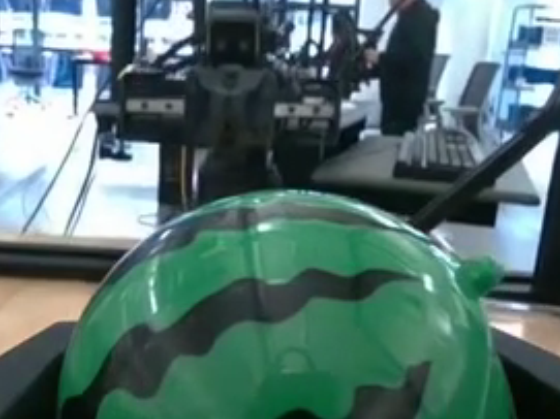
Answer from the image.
how much deeper in the frame is the surface at column 496, row 34 than the surface at column 203, row 329
Answer: ~500.7 centimetres
So how far away from us is the surface at column 319, row 126 in this picture?
Answer: ~56.9 centimetres
How far does the surface at column 527, row 370 sit from the surface at column 496, row 34?
Answer: ~537.6 centimetres
What distance is the surface at column 11, row 73 from the camera at?
Answer: ~514.6 centimetres
Which sits closer to the camera, the surface at column 532, row 143 or the surface at column 236, row 221, in this frame?
Answer: The surface at column 236, row 221
How far does the camera sit from the surface at column 527, row 370?
Answer: ~9.0 centimetres
What distance is there between the surface at column 11, row 73 and the surface at column 236, row 221?
Answer: ~558.9 centimetres
